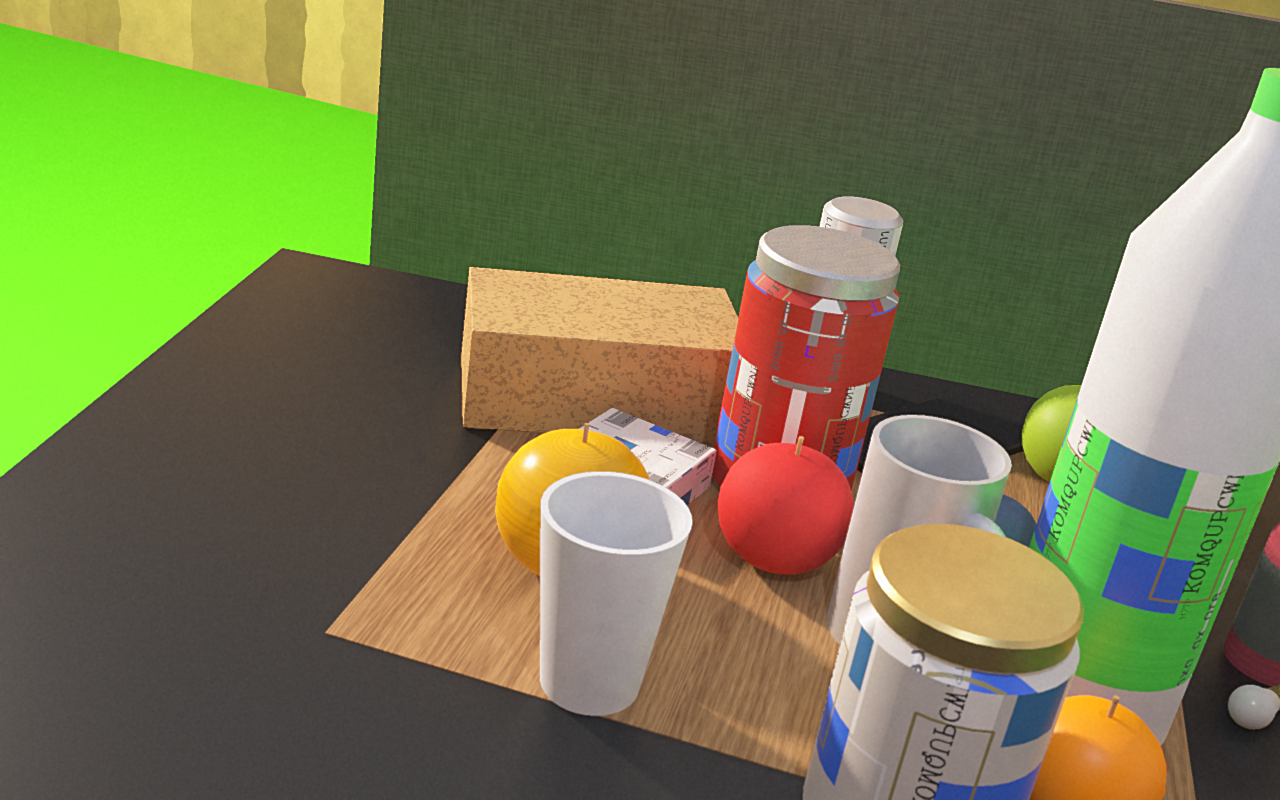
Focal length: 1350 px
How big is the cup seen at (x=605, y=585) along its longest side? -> It measures roughly 0.107 metres.
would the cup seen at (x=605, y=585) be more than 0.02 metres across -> Yep
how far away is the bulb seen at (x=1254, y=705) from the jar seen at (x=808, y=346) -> Somewhere around 0.283 metres.
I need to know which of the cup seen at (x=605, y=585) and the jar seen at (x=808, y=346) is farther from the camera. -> The more distant is the jar.
